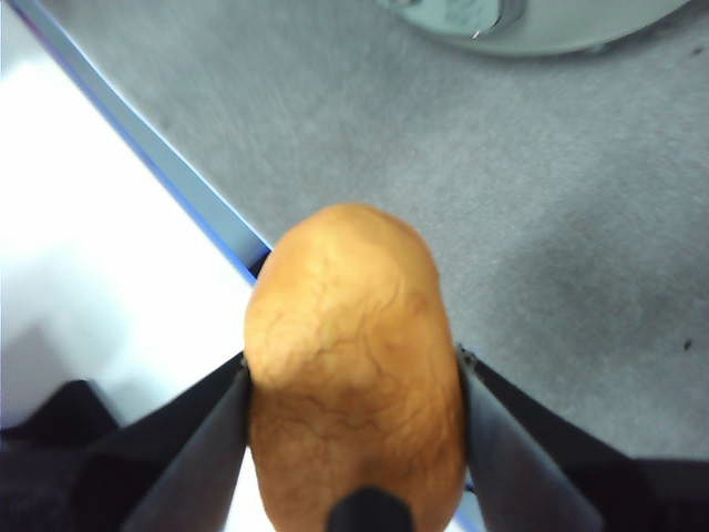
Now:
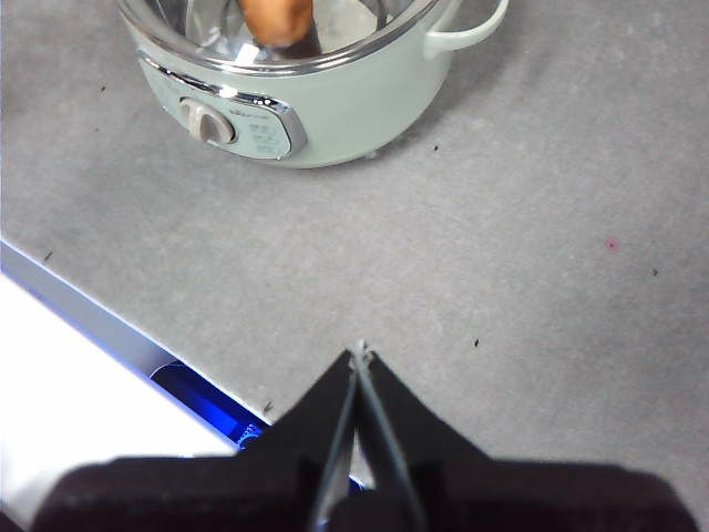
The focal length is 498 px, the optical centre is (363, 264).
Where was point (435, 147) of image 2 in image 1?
[697, 50]
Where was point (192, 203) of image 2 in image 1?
[337, 83]
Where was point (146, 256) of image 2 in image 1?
[275, 144]
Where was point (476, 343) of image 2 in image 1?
[687, 346]
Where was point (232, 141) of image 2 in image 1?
[412, 3]
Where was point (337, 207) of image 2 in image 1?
[527, 119]
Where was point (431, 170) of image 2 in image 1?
[681, 84]
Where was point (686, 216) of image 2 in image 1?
out of view
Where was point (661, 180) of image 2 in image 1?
out of view
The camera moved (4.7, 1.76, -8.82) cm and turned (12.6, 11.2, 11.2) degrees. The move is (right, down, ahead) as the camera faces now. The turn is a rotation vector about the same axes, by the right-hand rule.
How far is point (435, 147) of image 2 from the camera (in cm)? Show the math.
In image 1: (697, 50)
Lens distortion: small
Without the rotation = (697, 50) rotated by (-12.6, -11.2, -11.2) degrees = (524, 142)
Shift in x = 524 - 435 = 89 px
Pixels from centre = 524 - 363 = 161 px
Depth = (focal length * move right - pixels from centre * move ahead) / shift = (498 * 4.7 - 161 * (-8.82)) / 89 = (2340.6 - (-1420.02)) / 89 = 3760.62 / 89 = 42.3 cm
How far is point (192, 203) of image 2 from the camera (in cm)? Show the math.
In image 1: (337, 83)
Lens distortion: small
Without the rotation = (337, 83) rotated by (-12.6, -11.2, -11.2) degrees = (217, 213)
Shift in x = 217 - 192 = 25 px
Pixels from centre = 217 - 363 = -146 px
Depth = (focal length * move right - pixels from centre * move ahead) / shift = (498 * 4.7 - (-146) * (-8.82)) / 25 = (2340.6 - 1287.72) / 25 = 1052.88 / 25 = 42.1 cm
